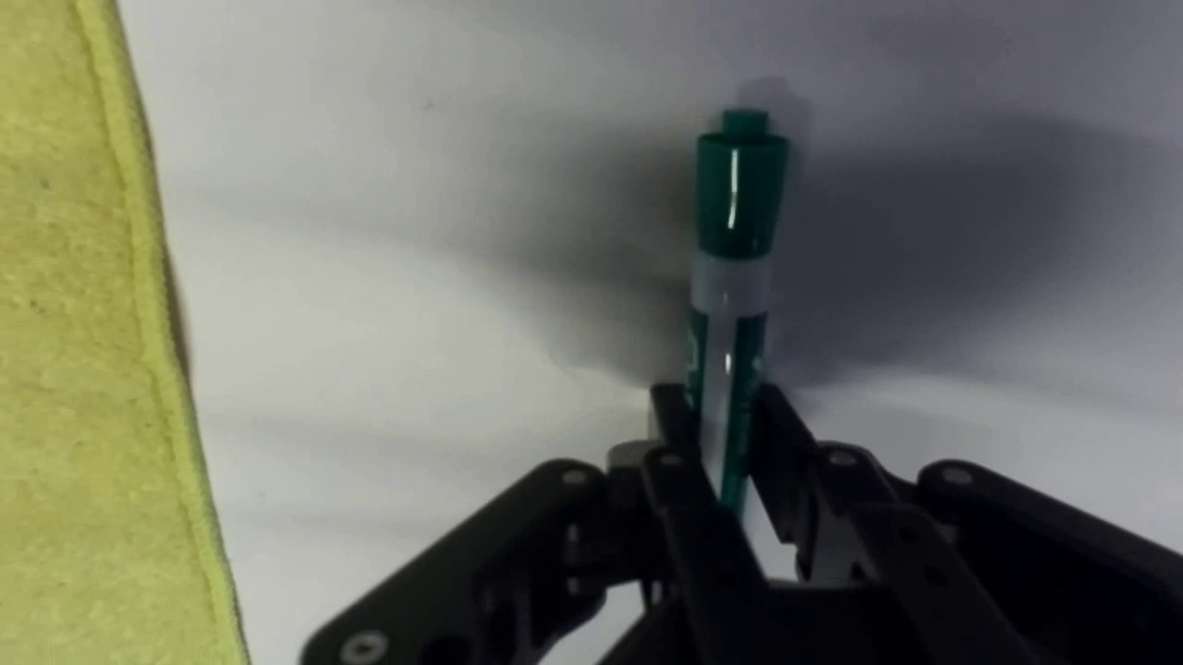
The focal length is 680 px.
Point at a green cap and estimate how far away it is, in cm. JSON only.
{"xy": [741, 153], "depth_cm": 13.2}
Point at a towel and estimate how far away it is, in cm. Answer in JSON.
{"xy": [116, 589], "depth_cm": 19.6}
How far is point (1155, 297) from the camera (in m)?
0.164
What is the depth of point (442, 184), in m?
0.147
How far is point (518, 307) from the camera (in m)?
0.161
